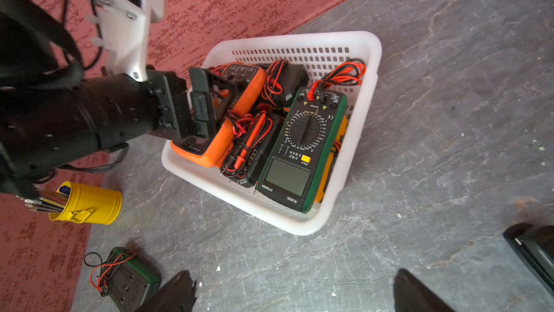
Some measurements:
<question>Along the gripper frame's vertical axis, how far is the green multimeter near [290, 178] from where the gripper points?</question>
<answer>5.8 centimeters down.</answer>
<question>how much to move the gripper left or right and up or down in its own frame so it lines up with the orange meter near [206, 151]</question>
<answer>11.4 centimeters left, 2.0 centimeters down.</answer>
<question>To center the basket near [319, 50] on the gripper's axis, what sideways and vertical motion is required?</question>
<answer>4.3 centimeters right, 9.4 centimeters up.</answer>
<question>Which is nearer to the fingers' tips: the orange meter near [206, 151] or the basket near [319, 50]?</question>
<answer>The orange meter.</answer>
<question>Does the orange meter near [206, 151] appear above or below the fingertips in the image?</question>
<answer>Above.</answer>
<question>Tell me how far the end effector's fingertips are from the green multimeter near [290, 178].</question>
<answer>19.9 centimeters.</answer>
